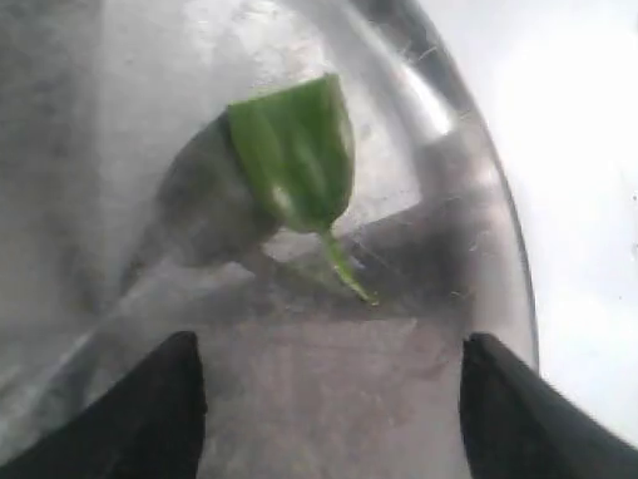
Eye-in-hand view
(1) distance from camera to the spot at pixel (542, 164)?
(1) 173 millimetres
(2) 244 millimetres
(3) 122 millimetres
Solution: 2
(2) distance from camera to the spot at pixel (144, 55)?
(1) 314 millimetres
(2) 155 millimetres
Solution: 2
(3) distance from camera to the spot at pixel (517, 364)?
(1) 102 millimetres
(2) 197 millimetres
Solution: 1
